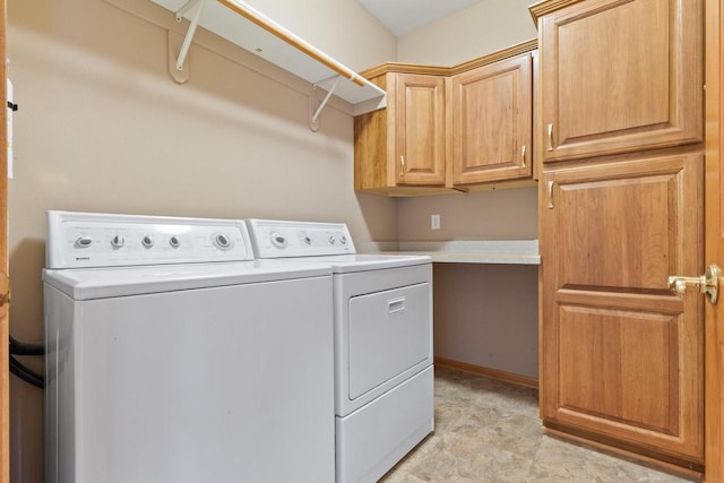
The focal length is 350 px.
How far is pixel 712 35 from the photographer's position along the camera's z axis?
78 cm

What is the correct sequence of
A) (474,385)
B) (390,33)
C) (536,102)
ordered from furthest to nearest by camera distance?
(390,33), (474,385), (536,102)

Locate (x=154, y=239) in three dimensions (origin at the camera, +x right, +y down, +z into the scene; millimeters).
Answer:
(-723, -8, 1224)

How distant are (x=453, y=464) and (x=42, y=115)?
1978 mm

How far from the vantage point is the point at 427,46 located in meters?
2.69

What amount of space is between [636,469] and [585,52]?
1.78 metres

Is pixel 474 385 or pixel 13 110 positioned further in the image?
pixel 474 385

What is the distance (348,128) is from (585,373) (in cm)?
189

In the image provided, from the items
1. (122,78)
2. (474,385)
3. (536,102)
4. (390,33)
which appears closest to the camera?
(122,78)

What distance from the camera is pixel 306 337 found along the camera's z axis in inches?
42.4

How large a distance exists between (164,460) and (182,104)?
4.24ft

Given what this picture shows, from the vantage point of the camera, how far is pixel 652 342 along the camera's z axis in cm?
143

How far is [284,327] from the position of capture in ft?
3.34

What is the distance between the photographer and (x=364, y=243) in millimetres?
2510

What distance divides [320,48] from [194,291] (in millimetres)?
1839

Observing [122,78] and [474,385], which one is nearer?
[122,78]

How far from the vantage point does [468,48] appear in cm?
248

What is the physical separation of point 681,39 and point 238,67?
1.85 m

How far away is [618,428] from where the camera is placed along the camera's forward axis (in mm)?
1503

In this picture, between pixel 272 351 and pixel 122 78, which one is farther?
pixel 122 78

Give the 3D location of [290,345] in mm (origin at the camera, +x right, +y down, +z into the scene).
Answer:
(-211, 306, 1031)

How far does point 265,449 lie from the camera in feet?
3.19

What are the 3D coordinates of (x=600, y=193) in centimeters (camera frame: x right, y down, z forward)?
(104, -21, 153)
